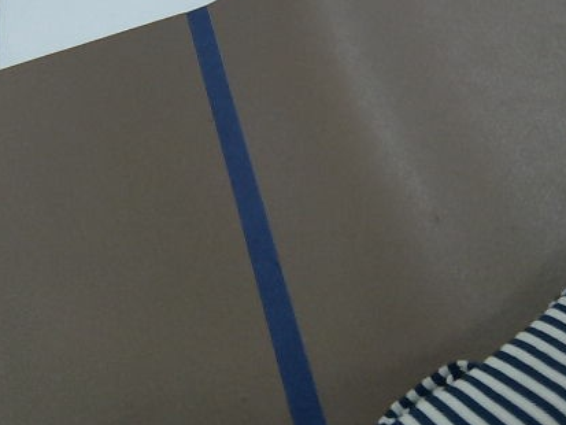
1. What is the distance between the camera and the spot at (537, 204)? Answer in inches.
9.0
2. What distance separates the spot at (466, 277) from the camera? Answer in inches.
8.7
3. What is the depth value of the spot at (226, 333)? Answer in inches.
8.8
4. Which is the more faraway one, the spot at (413, 384) or the spot at (48, 285)?
spot at (48, 285)
5. Distance of the spot at (483, 111) from the lens? Answer in inches.
9.7
6. I want to know how far the spot at (226, 333) is from the spot at (413, 384). Answer in inches.
2.5
